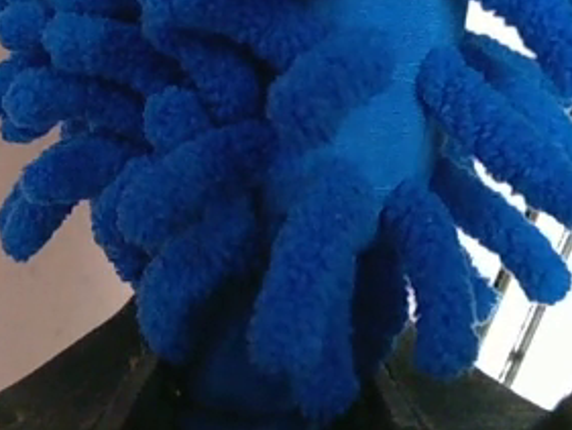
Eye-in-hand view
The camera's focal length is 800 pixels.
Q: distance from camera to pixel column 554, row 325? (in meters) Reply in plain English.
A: It's 0.340 metres away.
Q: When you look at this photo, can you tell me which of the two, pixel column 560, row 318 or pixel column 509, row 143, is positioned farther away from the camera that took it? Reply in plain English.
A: Pixel column 560, row 318 is more distant.
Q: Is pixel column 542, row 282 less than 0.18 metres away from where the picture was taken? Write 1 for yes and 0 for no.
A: 1
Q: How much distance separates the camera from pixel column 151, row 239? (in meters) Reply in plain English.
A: That's 0.094 metres.
